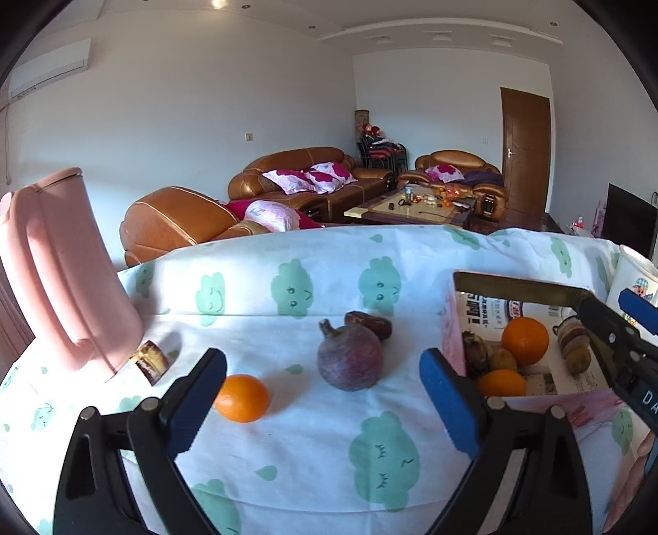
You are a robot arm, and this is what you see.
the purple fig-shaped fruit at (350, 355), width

4.5 centimeters.

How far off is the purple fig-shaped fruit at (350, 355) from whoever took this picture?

15.7 centimeters.

